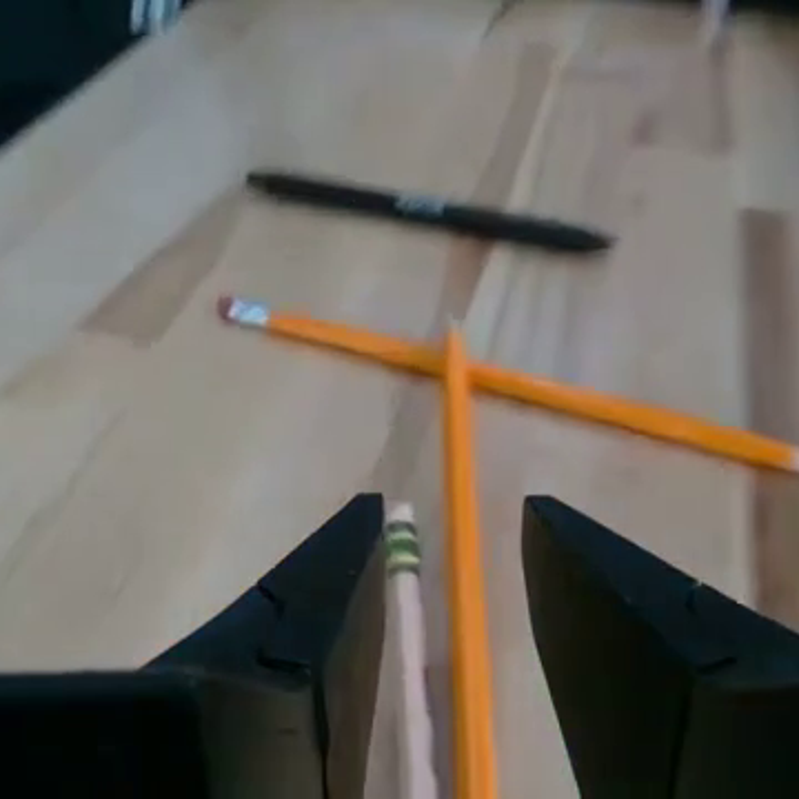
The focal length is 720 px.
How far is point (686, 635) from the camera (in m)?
0.06
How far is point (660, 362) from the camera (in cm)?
22.4
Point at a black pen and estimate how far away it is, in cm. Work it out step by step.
Location: (427, 211)
Endpoints: (246, 179), (611, 245)
Apparent size = sqrt((611 - 246)^2 + (245 - 179)^2) = 371 px
True size: about 14.6 cm
Distance from the camera = focal length * true size / apparent size = 720 * 14.6 / 371 = 28.3 cm
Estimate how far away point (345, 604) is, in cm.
6.9
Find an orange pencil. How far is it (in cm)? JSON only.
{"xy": [458, 478], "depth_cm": 19.5}
